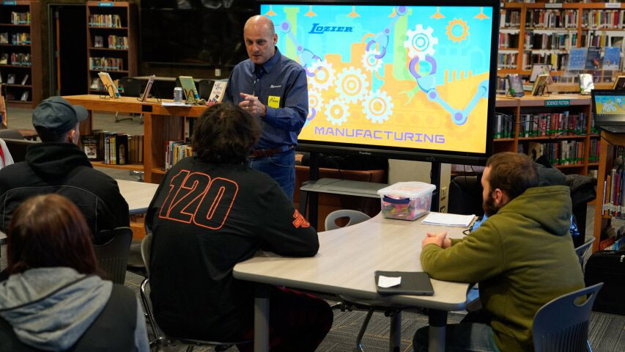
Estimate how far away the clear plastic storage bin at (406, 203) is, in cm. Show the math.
Opposite edges: (377, 192), (433, 192)
Actual size: about 26.8 cm
Size in the image = 433 - 377 = 56 px
Focal length: about 710 px
Depth = focal length * actual size / size in the image = 710 * 26.8 / 56 = 339.8 cm
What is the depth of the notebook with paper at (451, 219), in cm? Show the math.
Opposite edges: (423, 218), (474, 221)
Actual size: about 24.1 cm
Size in the image = sqrt((474 - 423)^2 + (221 - 218)^2) = 51 px
Depth = focal length * actual size / size in the image = 710 * 24.1 / 51 = 335.5 cm
